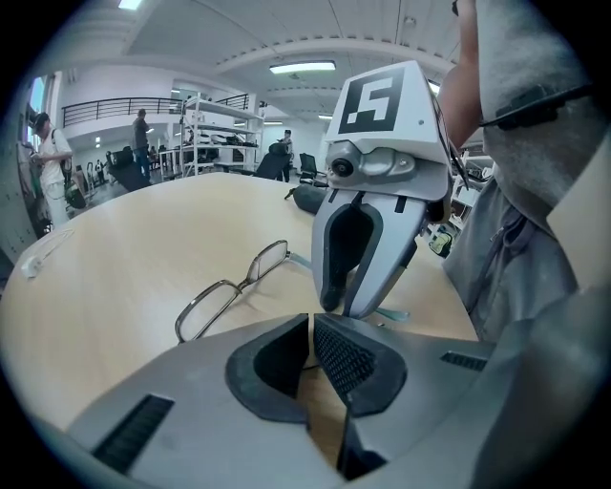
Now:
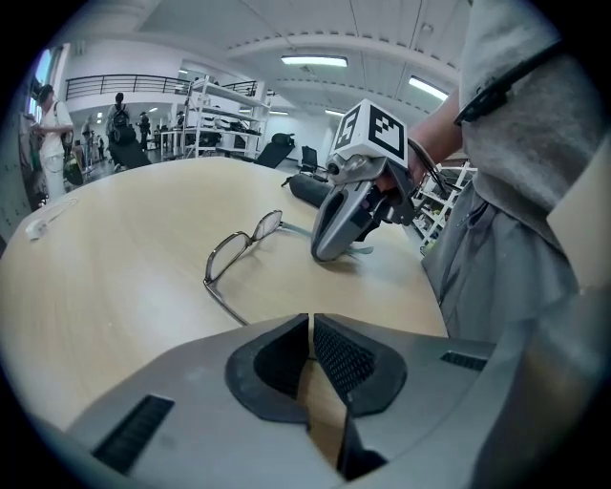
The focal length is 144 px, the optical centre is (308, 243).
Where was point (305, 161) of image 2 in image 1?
[304, 169]
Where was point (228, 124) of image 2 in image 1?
[224, 139]
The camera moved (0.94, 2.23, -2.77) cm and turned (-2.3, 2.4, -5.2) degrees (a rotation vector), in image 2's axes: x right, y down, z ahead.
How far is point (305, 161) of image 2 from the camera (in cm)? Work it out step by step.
Same point in image 1: (304, 169)
Lens distortion: too large to triangulate
Estimated depth ≈ 291.6 cm
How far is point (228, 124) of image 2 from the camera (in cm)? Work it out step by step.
Same point in image 1: (224, 139)
Lens distortion: too large to triangulate
Estimated depth ≈ 234.8 cm
